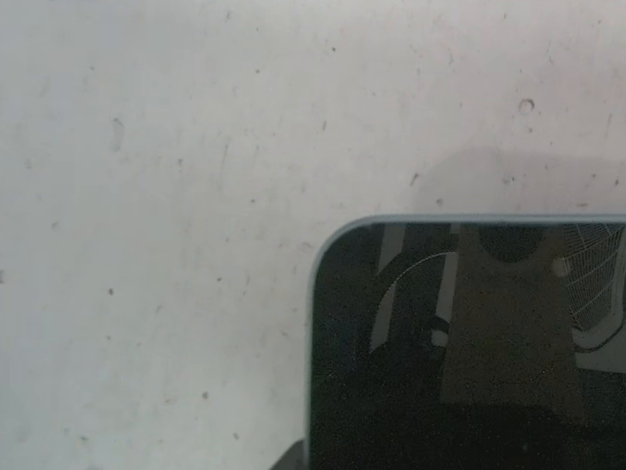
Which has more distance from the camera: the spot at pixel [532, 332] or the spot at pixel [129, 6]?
The spot at pixel [129, 6].
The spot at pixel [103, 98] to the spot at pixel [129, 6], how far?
0.026 m.
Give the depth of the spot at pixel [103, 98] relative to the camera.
0.169 m.
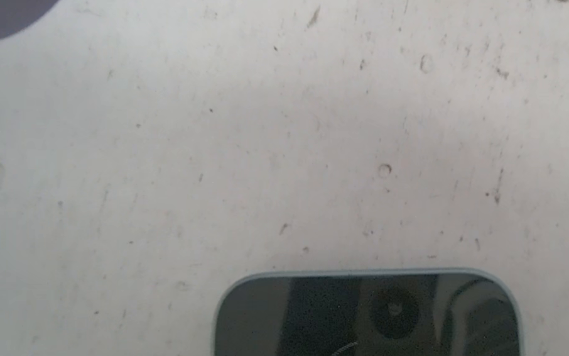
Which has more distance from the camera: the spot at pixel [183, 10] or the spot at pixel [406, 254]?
The spot at pixel [183, 10].
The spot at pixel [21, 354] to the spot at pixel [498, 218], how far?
0.135 m.
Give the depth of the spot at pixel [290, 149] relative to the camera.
0.120 m.
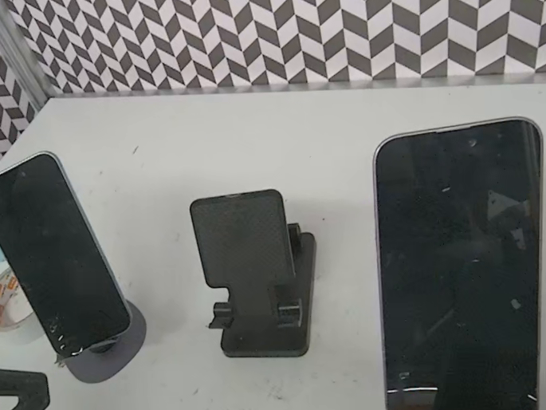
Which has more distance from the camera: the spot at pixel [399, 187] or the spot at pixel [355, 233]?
The spot at pixel [355, 233].
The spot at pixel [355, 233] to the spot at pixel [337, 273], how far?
0.041 m.
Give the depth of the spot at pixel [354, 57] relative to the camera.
0.611 m.
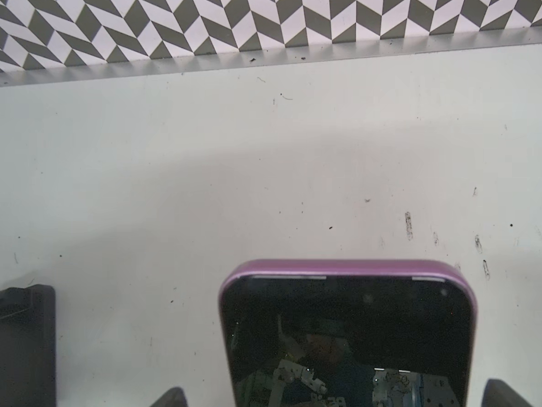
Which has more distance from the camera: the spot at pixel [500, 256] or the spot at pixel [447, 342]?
The spot at pixel [500, 256].
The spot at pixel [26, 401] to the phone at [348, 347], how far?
0.259 m.
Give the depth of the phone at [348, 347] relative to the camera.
0.079 m.
